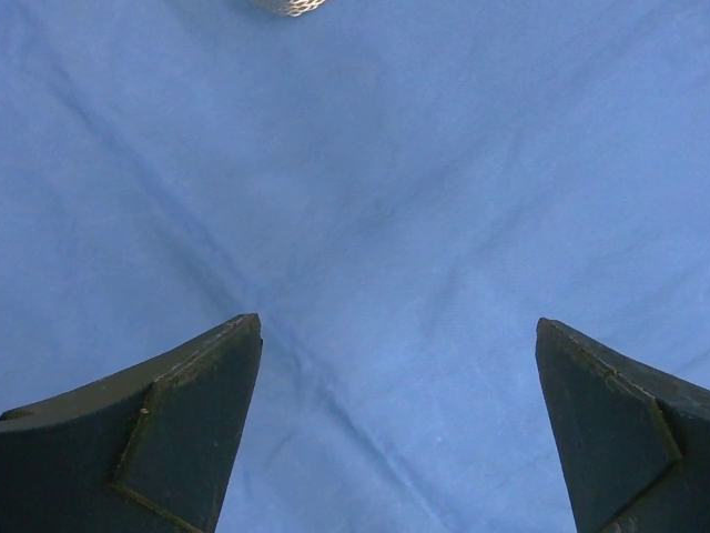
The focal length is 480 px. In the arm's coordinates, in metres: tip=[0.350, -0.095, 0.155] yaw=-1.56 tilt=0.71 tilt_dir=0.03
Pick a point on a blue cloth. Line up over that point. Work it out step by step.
Blue cloth: at (419, 172)
Spot straight below the gripper: (403, 262)
Error right in the image ~ 0.010 m
Error up in the image ~ 0.052 m
Image right, in the arm's axes = (cos(yaw), sin(yaw)) = (cos(-1.56), sin(-1.56)) = (0.011, -1.000)
Image up, in the arm's axes = (-sin(yaw), cos(yaw)) = (1.000, 0.011)
Move = error right * image right + error up * image up = 0.010 * (0.011, -1.000) + 0.052 * (1.000, 0.011) = (0.052, -0.009) m
Goal = tip + move = (0.350, -0.095) + (0.052, -0.009) = (0.402, -0.104) m
Length of the move = sqrt(0.052**2 + (-0.009)**2) = 0.053 m
Lined up to begin with (within 0.02 m)? 0.053 >= 0.02, so no
